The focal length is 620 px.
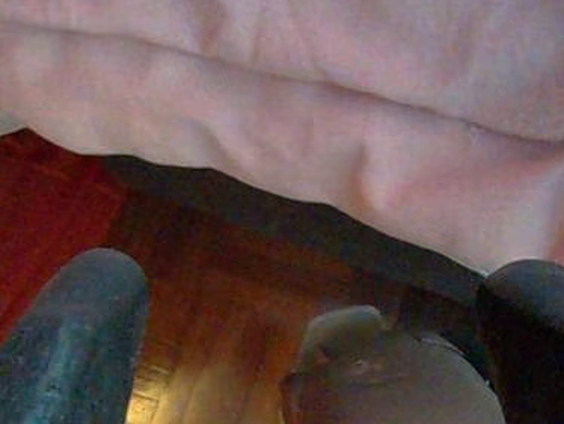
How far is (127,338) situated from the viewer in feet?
0.269

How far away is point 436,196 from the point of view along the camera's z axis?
0.163 metres

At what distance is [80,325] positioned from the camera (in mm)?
71

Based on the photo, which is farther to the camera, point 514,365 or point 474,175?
point 474,175

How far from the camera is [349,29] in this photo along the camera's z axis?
0.476 feet

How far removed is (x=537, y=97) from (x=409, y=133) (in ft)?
0.103

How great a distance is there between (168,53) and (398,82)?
0.202 ft

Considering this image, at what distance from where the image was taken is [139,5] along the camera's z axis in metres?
0.155

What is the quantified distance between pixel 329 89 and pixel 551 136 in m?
0.055

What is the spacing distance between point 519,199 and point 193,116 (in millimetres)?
90

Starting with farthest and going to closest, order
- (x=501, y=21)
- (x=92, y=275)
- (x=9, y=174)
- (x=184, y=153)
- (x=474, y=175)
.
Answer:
(x=9, y=174)
(x=184, y=153)
(x=474, y=175)
(x=501, y=21)
(x=92, y=275)

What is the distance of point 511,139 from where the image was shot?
151mm

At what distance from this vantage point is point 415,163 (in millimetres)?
161

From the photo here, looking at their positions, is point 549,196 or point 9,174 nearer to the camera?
point 549,196

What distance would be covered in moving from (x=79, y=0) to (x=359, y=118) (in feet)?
0.257

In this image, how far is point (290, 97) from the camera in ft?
0.535

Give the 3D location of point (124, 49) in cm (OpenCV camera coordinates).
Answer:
(-4.3, -4.4, 16.7)

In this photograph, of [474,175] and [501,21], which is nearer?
[501,21]

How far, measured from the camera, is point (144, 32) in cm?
16.0

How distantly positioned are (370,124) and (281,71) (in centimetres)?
2.6

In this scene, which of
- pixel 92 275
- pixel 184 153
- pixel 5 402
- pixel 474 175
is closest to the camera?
pixel 5 402

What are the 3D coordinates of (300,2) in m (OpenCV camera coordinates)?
(0.004, -0.048, 0.145)

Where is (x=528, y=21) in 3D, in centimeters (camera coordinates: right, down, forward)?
(5.2, -4.0, 13.2)
